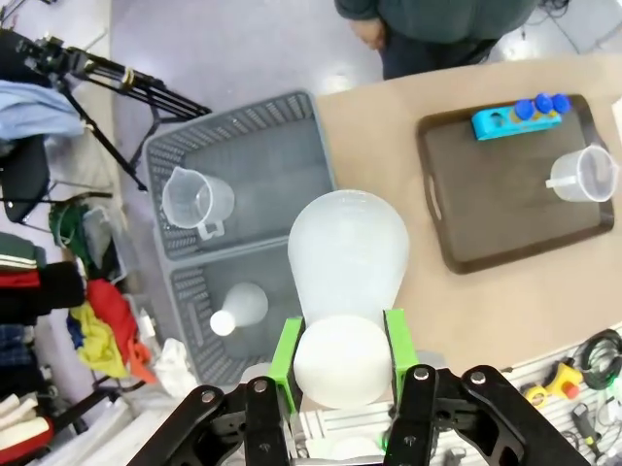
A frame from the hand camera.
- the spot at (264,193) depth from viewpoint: 65 centimeters
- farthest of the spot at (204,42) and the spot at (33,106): the spot at (204,42)
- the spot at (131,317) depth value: 150 centimeters
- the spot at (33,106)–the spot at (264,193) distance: 152 centimeters
